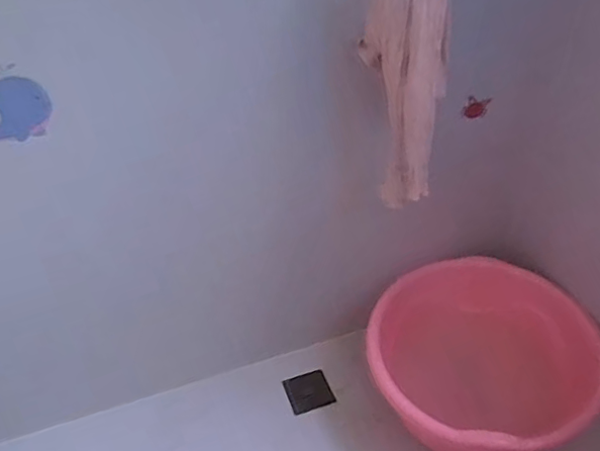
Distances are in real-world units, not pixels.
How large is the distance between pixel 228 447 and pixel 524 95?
989 millimetres

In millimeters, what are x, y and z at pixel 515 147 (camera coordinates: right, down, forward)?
(511, -181, 1331)

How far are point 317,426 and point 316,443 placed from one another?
3.7cm

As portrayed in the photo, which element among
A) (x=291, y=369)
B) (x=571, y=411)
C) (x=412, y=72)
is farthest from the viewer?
(x=291, y=369)

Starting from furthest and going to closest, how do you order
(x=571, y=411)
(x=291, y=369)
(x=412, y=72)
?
(x=291, y=369) → (x=571, y=411) → (x=412, y=72)

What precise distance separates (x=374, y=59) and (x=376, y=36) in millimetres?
32

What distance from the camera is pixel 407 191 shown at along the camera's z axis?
3.161 feet

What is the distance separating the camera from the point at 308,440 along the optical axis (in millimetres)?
1192

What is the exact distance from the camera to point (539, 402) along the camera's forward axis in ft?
3.573

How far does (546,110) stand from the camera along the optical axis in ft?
4.065

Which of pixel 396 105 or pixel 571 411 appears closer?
pixel 396 105

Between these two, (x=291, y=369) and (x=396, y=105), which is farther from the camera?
(x=291, y=369)

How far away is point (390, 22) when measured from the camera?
2.667 ft

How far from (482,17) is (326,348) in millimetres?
794

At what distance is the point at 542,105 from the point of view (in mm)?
1244

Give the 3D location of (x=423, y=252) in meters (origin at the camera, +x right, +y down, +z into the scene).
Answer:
(0.312, 0.069, 1.395)

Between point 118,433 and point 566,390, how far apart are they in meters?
0.887

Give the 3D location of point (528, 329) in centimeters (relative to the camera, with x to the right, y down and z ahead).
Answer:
(48.2, 21.8, 114.1)

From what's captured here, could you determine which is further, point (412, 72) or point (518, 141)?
point (518, 141)

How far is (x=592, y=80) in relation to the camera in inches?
45.54

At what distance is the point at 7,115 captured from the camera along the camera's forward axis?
2.608ft

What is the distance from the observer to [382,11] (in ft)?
2.659

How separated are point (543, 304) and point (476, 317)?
0.141 meters
